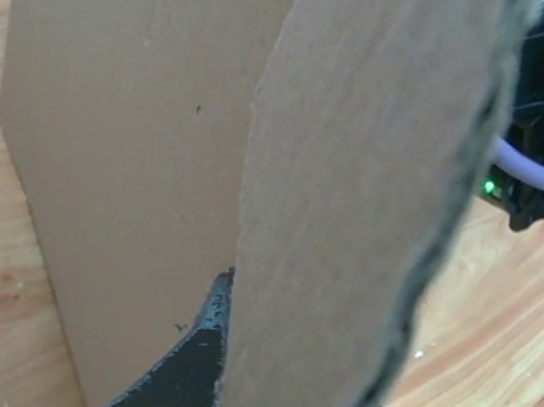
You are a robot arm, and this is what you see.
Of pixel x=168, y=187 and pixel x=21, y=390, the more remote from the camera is pixel x=21, y=390.
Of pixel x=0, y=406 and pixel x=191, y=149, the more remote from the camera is pixel x=0, y=406.
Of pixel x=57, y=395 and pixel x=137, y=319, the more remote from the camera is pixel x=57, y=395.
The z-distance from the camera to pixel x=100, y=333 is 27.9 centimeters.
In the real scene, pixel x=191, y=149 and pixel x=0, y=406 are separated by 19.8 centimeters, point to point.
